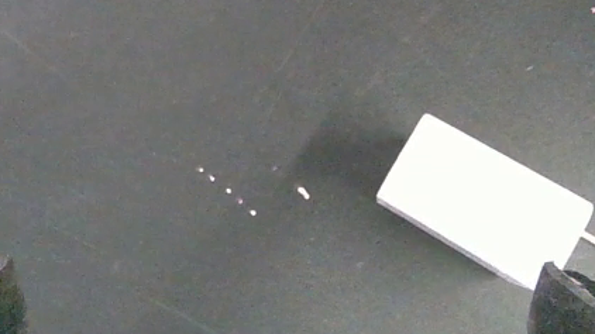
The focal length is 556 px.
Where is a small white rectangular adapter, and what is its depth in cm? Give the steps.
Position in the image: (485, 199)
Edges: (481, 263), (534, 172)
Span in the image = sqrt((534 - 481)^2 + (263 - 172)^2) = 105 px
Physical span: about 2.9 cm
Distance from the camera = focal length * physical span / span in the image = 556 * 2.9 / 105 = 15.4 cm
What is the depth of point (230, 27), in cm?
23.0
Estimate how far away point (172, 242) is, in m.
0.21
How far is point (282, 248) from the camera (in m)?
0.21
